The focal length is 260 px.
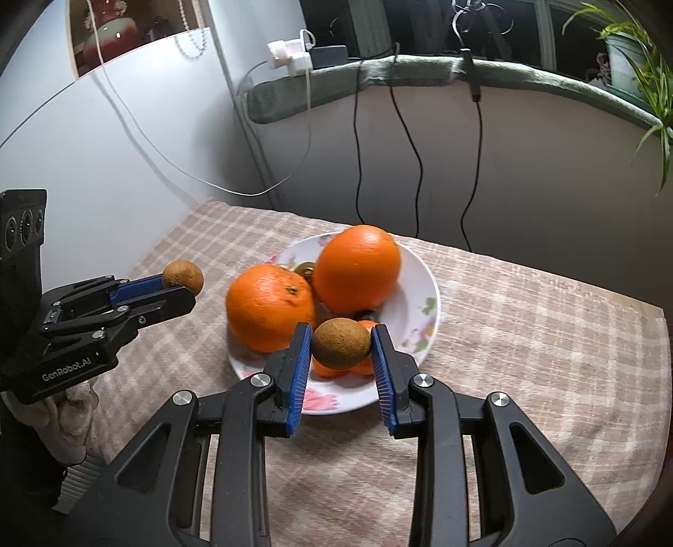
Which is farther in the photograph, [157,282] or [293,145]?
[293,145]

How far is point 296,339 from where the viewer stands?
105 mm

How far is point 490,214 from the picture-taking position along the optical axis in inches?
13.21

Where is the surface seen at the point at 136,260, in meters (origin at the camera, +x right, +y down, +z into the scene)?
(-0.398, -0.010, 0.396)

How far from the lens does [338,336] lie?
10.9 cm

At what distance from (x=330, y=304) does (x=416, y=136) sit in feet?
0.893

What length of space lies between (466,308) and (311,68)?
41.2 cm

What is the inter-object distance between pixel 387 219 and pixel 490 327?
30.8cm

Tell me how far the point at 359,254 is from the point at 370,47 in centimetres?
108.7

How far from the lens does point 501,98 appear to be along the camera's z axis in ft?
0.718

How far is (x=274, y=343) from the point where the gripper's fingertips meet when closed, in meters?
0.070

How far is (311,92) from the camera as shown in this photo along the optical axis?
36.1 cm

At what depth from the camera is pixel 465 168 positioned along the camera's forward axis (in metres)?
0.313

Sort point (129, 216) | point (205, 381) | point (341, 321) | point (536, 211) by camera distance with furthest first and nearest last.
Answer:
point (129, 216)
point (536, 211)
point (205, 381)
point (341, 321)

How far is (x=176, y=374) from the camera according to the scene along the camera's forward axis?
21.2 cm

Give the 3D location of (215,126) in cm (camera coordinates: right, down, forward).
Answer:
(-26.7, -30.3, 45.9)

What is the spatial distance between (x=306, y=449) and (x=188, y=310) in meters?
0.127

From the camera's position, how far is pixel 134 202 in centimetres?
36.7

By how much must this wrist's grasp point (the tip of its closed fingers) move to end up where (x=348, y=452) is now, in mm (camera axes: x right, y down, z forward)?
(6, 93, 17)

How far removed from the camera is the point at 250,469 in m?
0.044

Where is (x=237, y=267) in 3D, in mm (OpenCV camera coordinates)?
(-130, 2, 317)

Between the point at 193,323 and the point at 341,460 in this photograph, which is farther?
the point at 193,323

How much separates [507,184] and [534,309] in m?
0.191

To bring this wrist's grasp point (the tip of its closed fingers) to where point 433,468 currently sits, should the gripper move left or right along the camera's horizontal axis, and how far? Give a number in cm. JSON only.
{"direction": "right", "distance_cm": 2.1}

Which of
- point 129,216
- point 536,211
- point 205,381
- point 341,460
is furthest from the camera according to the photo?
point 129,216

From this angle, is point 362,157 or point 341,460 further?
point 362,157

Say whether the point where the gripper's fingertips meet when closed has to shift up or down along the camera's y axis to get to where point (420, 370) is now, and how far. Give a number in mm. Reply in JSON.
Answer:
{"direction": "down", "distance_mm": 43}
